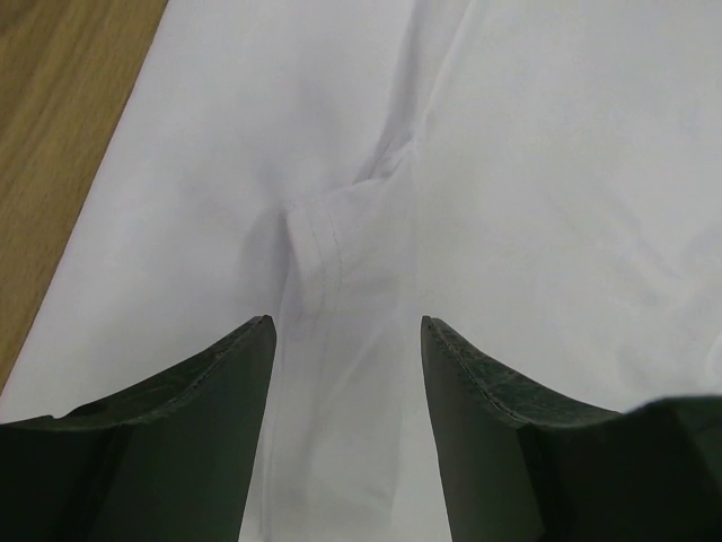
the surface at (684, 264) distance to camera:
24 centimeters.
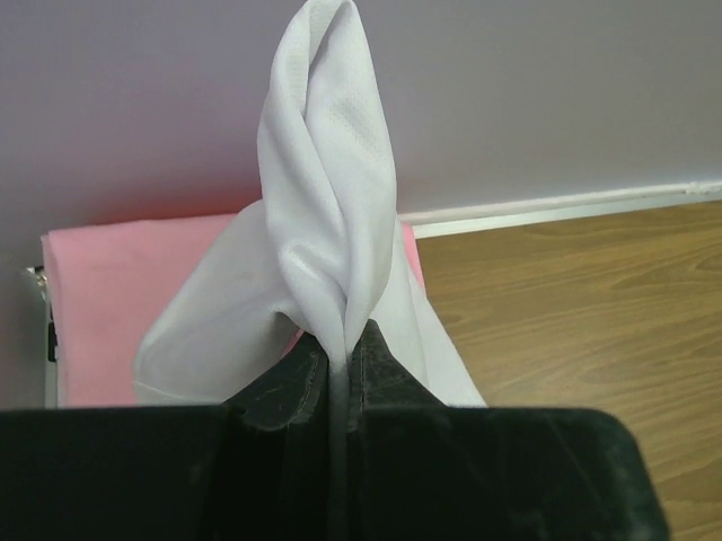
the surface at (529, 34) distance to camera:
21 centimeters.
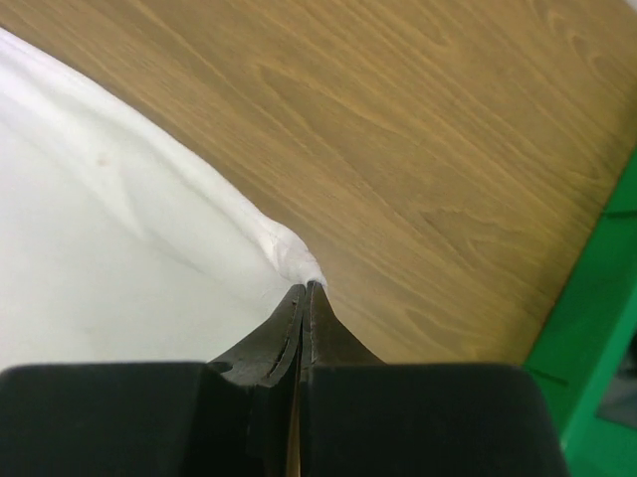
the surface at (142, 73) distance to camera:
22 centimeters.
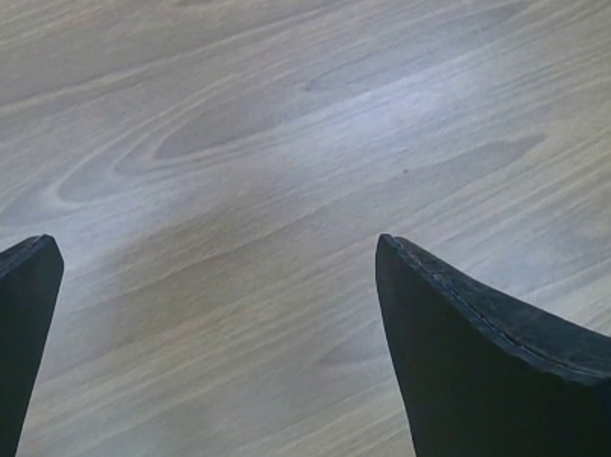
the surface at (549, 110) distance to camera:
38 centimeters.
